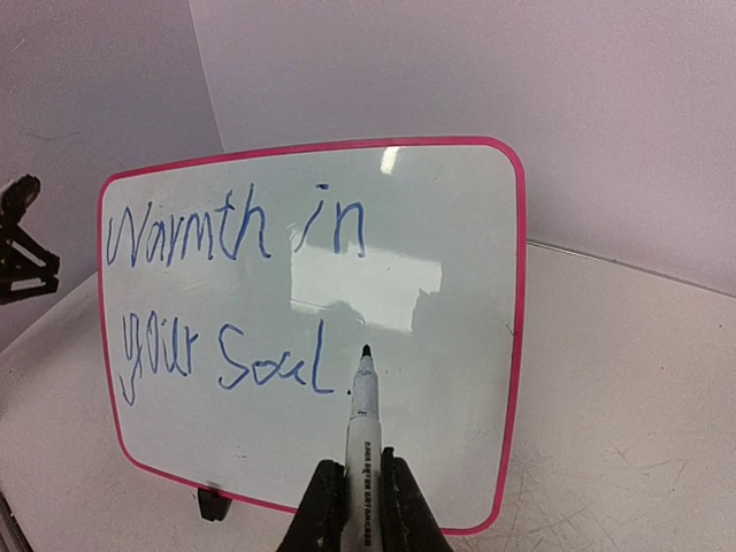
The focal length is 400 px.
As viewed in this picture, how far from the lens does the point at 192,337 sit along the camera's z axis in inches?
11.19

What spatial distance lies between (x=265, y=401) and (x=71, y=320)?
0.502 m

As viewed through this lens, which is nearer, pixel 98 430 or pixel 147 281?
pixel 147 281

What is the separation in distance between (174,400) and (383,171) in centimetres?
24.6

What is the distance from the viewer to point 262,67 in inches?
26.80

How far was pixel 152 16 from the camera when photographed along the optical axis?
616 mm

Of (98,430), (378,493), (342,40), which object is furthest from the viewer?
(342,40)

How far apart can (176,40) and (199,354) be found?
747 millimetres

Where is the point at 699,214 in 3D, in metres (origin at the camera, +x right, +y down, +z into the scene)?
(0.481, -0.089, 0.411)

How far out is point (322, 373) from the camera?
262mm

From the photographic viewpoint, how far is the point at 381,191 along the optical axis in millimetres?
240

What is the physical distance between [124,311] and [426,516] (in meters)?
0.316

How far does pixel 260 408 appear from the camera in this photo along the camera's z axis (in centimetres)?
27.7

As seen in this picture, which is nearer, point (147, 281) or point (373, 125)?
point (147, 281)

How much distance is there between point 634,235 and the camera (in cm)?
49.0

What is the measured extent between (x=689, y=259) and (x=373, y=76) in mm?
571

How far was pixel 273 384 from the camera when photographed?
0.892 feet

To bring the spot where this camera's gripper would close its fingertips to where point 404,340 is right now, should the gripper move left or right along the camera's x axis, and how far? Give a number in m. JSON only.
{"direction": "right", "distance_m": 0.026}

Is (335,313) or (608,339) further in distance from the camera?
(608,339)

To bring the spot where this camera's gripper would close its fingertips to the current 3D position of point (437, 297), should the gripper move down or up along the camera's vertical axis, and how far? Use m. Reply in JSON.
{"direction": "up", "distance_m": 0.039}

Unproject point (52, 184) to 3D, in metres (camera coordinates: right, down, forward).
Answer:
(-0.554, -0.168, 0.556)

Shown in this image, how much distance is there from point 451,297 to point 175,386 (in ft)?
0.751

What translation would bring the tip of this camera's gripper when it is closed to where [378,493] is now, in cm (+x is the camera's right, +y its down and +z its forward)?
(0.2, -0.1, -1.2)

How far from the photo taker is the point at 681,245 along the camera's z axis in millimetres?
450

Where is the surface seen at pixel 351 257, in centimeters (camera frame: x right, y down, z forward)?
(-0.5, -1.3, 24.9)

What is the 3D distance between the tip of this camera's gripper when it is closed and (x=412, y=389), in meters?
0.160

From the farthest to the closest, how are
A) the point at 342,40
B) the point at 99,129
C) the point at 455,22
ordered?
1. the point at 99,129
2. the point at 342,40
3. the point at 455,22
